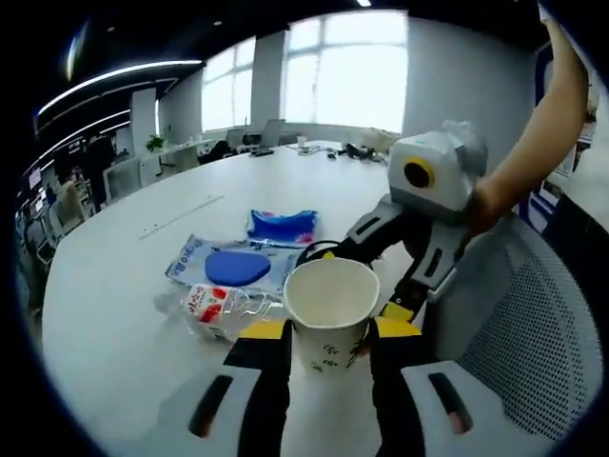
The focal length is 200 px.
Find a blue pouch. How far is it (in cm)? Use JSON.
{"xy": [282, 228], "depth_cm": 37.2}
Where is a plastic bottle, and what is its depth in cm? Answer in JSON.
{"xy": [217, 308], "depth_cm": 16.4}
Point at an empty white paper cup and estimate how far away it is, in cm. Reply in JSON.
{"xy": [330, 312], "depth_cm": 14.3}
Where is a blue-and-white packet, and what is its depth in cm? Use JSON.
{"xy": [193, 259], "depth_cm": 27.9}
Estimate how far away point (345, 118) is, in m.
2.19
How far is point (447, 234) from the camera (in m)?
0.14
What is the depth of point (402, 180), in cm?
15.3
